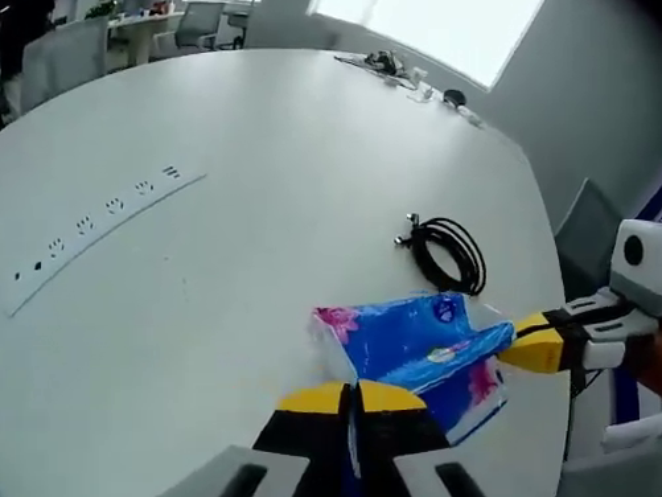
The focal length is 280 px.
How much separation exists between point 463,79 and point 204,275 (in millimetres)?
2170

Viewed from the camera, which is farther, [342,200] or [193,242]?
[342,200]

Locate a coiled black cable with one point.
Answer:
(449,251)

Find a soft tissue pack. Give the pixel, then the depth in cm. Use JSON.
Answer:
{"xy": [430, 357], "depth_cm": 14.1}

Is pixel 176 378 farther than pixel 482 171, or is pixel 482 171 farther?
pixel 482 171

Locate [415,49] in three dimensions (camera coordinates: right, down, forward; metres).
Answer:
(0.620, -1.561, 1.688)

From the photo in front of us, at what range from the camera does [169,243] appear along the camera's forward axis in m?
0.232

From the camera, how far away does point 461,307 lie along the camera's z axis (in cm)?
18.5

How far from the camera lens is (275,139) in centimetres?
40.4

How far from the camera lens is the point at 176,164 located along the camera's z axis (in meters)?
0.304

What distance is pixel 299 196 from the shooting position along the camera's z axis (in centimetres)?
32.8

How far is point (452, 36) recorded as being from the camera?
1.488m

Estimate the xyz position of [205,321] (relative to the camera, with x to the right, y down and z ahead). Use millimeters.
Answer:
(-100, 56, 198)

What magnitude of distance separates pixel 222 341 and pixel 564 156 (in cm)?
229.4

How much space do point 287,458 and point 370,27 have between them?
257.9cm

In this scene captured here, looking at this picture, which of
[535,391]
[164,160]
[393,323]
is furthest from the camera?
[164,160]

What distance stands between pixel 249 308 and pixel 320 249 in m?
0.099

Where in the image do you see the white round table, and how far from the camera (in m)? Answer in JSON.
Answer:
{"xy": [185, 302], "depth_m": 0.203}

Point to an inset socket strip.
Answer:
(99, 229)

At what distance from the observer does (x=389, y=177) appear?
16.78 inches

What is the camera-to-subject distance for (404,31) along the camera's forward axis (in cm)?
165.2
